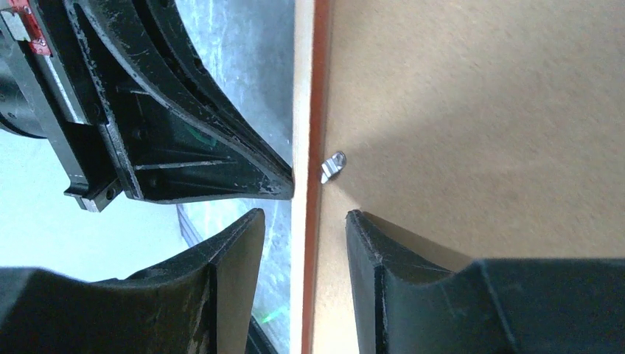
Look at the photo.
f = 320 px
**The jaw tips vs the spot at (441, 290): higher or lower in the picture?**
higher

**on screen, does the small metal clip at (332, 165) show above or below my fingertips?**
above

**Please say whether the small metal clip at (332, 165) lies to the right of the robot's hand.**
yes

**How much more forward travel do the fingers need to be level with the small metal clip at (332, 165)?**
2.4 centimetres

